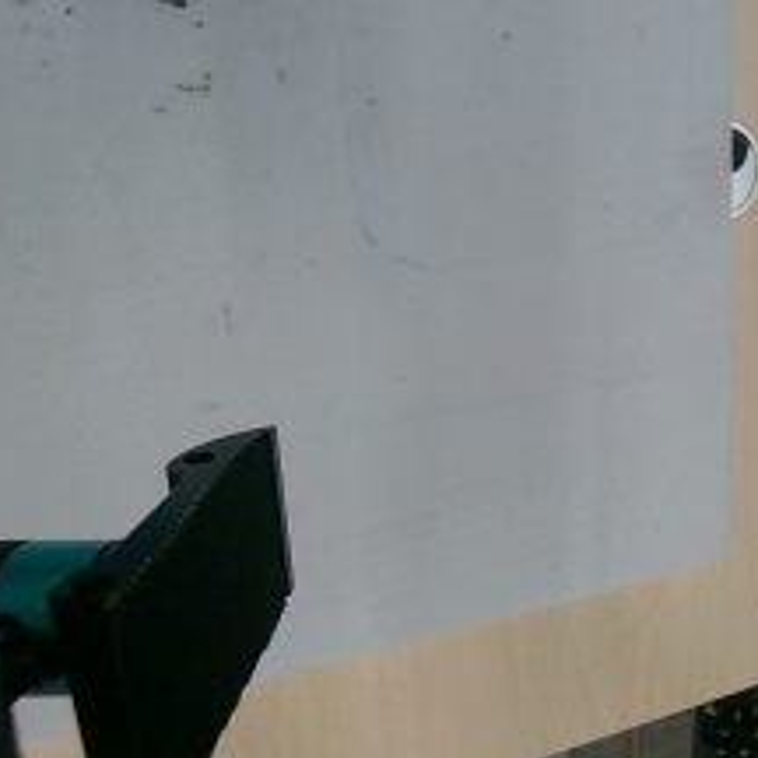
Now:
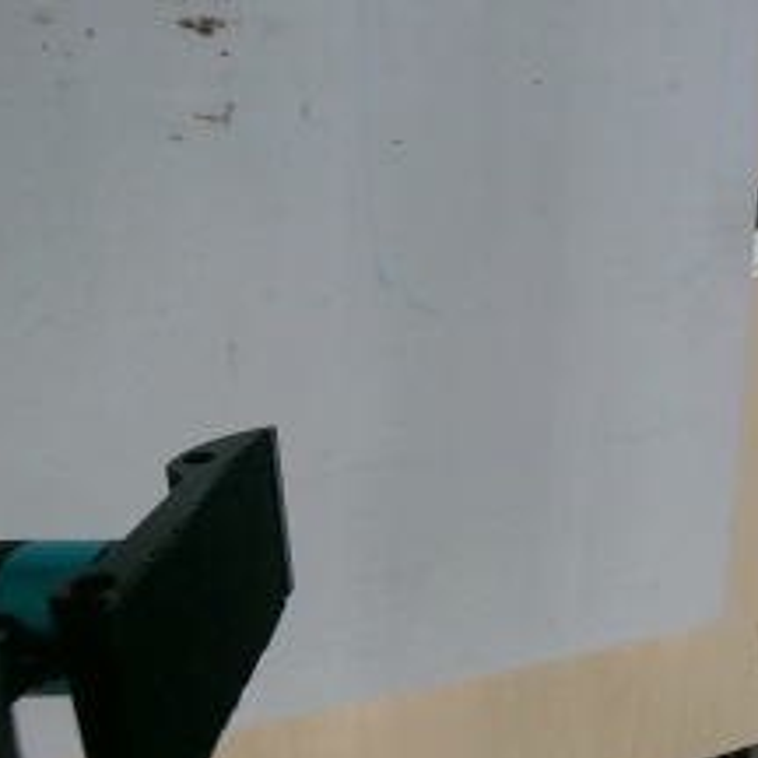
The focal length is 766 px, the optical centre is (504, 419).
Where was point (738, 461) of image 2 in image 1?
[731, 402]
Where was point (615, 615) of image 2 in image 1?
[619, 558]
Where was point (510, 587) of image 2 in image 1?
[514, 535]
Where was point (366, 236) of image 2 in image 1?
[350, 197]
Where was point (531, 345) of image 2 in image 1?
[518, 295]
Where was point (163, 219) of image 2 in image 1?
[152, 190]
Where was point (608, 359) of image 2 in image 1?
[595, 306]
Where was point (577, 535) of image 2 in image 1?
[576, 480]
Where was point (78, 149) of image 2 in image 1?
[66, 126]
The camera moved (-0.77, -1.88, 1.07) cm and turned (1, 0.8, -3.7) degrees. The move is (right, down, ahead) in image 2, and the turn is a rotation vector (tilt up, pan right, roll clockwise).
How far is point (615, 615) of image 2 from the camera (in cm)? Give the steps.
In image 1: (619, 558)
Lens distortion: small
Corrected for the turn = (619, 558) rotated by (-1, -0.8, 3.7) degrees = (599, 578)
Parallax in y = 578 − 615 = -37 px
Pixels from centre = 578 − 419 = 159 px
Depth = (focal length × move down − pixels from centre × move ahead) ÷ parallax = (766 × (-1.88) − 159 × 1.07) ÷ (-37) = (-1440.08 − 170.13) ÷ (-37) = -1610.21 ÷ (-37) = 43.5 cm
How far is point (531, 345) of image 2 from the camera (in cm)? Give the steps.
In image 1: (518, 295)
Lens distortion: small
Corrected for the turn = (518, 295) rotated by (-1, -0.8, 3.7) degrees = (515, 310)
Parallax in y = 310 − 345 = -35 px
Pixels from centre = 310 − 419 = -109 px
Depth = (focal length × move down − pixels from centre × move ahead) ÷ parallax = (766 × (-1.88) − (-109) × 1.07) ÷ (-35) = (-1440.08 − (-116.63)) ÷ (-35) = -1323.45 ÷ (-35) = 37.8 cm
